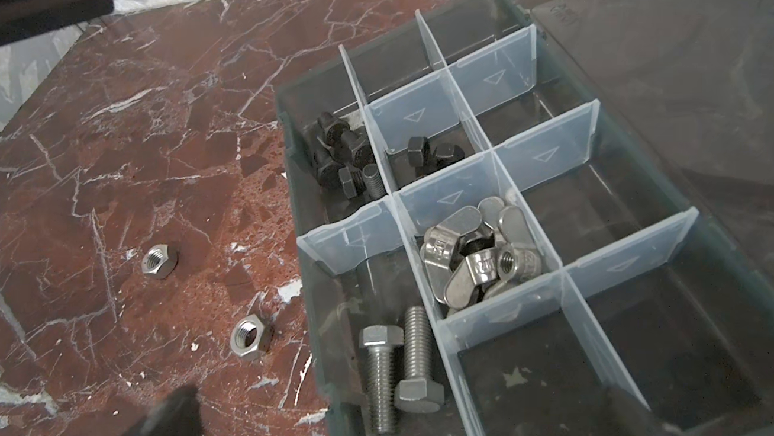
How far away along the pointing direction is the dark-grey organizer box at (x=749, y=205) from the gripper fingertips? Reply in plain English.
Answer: The dark-grey organizer box at (x=749, y=205) lies ahead of the gripper tips, along the gripper axis, by 12.9 cm.
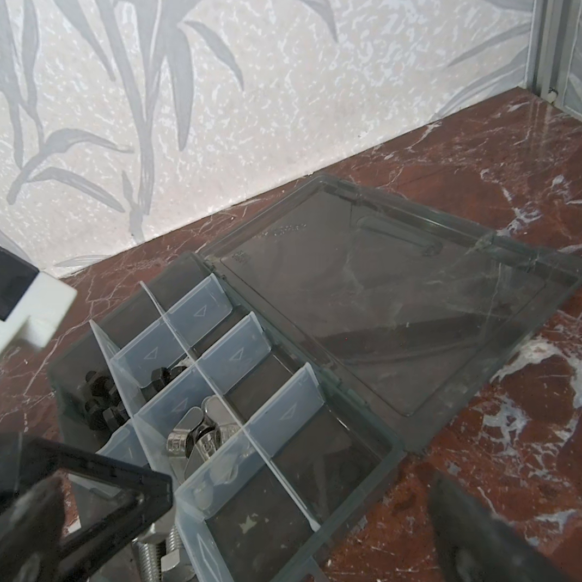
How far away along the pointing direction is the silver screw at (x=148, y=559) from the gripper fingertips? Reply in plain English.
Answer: The silver screw at (x=148, y=559) lies ahead of the gripper tips, along the gripper axis, by 8.8 cm.
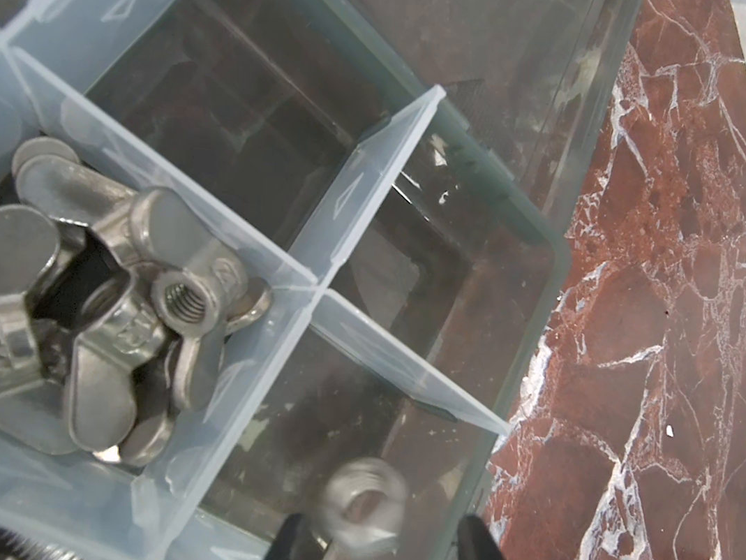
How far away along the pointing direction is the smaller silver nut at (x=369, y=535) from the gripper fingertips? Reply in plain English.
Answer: The smaller silver nut at (x=369, y=535) lies ahead of the gripper tips, along the gripper axis, by 4.1 cm.
